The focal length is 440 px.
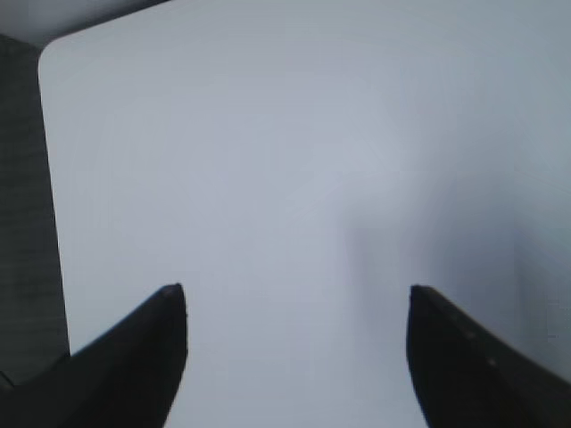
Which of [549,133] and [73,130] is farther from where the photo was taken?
[73,130]

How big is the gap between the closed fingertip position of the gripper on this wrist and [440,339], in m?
0.039

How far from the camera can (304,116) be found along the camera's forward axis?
1.139 ft

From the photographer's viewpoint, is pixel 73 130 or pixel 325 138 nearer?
pixel 325 138

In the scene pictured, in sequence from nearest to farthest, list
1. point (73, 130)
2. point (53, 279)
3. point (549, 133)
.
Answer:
point (549, 133)
point (73, 130)
point (53, 279)

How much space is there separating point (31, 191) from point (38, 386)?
4.632ft

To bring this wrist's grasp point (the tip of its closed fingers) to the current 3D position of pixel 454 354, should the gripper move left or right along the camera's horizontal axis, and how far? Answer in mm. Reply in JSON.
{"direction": "right", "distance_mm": 32}

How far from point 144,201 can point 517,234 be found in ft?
0.985

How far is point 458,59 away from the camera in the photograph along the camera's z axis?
31.3 cm

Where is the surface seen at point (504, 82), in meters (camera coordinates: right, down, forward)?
(0.149, -0.082, 0.303)

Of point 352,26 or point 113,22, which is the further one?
point 113,22

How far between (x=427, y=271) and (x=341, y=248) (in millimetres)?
65

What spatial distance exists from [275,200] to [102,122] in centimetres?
18.4

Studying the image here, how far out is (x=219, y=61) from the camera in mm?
370

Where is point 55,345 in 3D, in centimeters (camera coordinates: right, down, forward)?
(-66.6, 41.3, 126.7)

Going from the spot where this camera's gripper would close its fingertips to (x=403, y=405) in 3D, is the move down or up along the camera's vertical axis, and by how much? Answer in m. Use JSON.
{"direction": "down", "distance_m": 0.118}

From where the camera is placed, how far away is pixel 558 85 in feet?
0.963

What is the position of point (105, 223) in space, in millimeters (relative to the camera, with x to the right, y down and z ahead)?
(-168, 20, 405)

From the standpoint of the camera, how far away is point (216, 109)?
371 millimetres

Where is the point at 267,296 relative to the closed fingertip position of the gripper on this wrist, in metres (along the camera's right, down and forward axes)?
(-0.019, 0.045, 0.237)

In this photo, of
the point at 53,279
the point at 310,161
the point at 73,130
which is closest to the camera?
the point at 310,161

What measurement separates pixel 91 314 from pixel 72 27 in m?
0.272

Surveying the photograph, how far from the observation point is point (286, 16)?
1.154ft

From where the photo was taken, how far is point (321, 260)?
34.3cm

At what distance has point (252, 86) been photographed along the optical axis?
361mm

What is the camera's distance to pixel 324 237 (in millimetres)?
343

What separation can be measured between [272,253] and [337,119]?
0.389 feet
